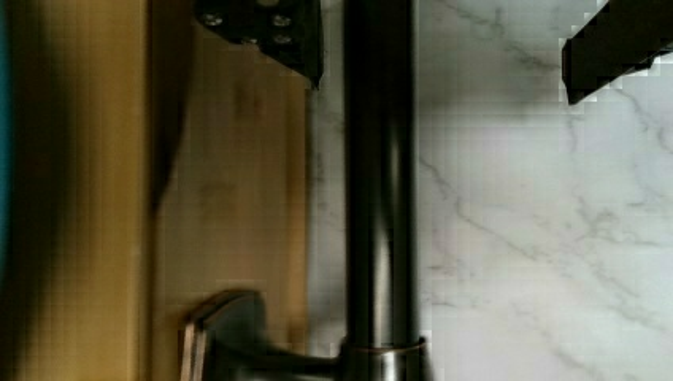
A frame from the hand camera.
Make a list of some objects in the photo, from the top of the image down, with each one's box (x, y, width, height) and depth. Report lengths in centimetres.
1. black metal pole: [344, 0, 75, 348]; 13.7 cm
2. wooden board: [152, 27, 154, 354]; 15.8 cm
3. black metal bracket: [179, 291, 251, 90]; 13.6 cm

